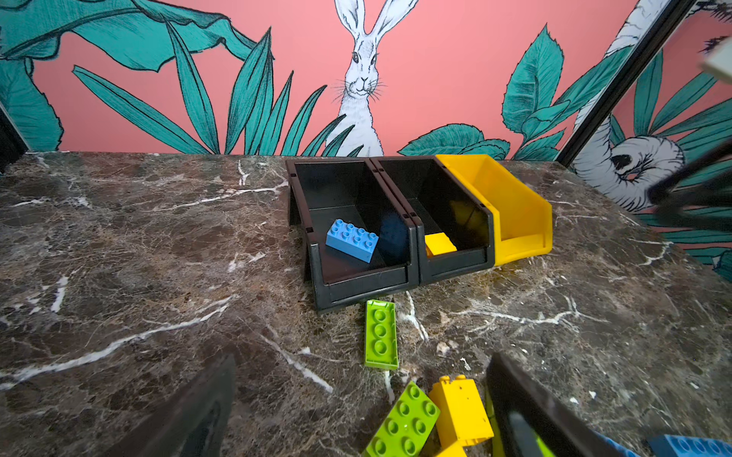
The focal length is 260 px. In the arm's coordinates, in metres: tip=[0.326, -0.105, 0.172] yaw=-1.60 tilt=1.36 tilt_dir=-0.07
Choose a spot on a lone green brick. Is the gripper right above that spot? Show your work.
Lone green brick: at (381, 334)
Where the gripper would land: below the image
Gap right in the image ≈ 0.054 m
Gap up in the image ≈ 0.096 m
Image right, in the arm's axes = (cos(yaw), sin(yaw)) = (cos(-1.60), sin(-1.60)) = (-0.029, -1.000)
Image up, in the arm's axes = (-sin(yaw), cos(yaw)) = (1.000, -0.029)
Move = gap right × image right + gap up × image up = 0.054 × (-0.029, -1.000) + 0.096 × (1.000, -0.029) = (0.094, -0.057) m
Goal = tip + move = (0.326, -0.105) + (0.094, -0.057) = (0.420, -0.162) m
Length of the move = √(0.094² + (-0.057)²) = 0.110 m
Lined up (within 0.02 m)? 0.110 ≥ 0.02, so no
